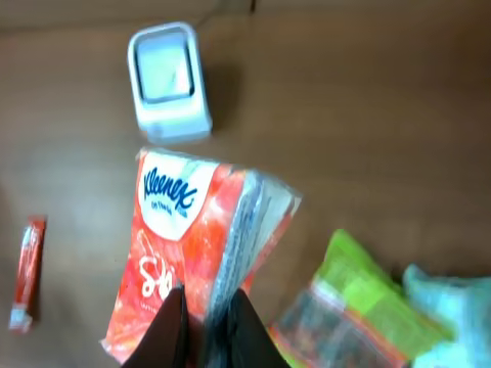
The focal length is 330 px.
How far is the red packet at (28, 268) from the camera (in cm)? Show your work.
Physical size: about 16.1 cm
Edges: (19, 332), (37, 217)
Size in pixels = sqrt((37 - 19)^2 + (332 - 217)^2) = 116 px
Distance from the camera = focal length * physical size / size in pixels = 330 * 16.1 / 116 = 45.8 cm
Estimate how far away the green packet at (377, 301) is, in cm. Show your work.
Physical size: about 5.3 cm
Edges: (361, 318), (395, 283)
Size in pixels = sqrt((395 - 361)^2 + (318 - 283)^2) = 49 px
Distance from the camera = focal length * physical size / size in pixels = 330 * 5.3 / 49 = 35.7 cm
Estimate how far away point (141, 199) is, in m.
0.12
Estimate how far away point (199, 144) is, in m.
0.46
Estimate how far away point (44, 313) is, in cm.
45.6
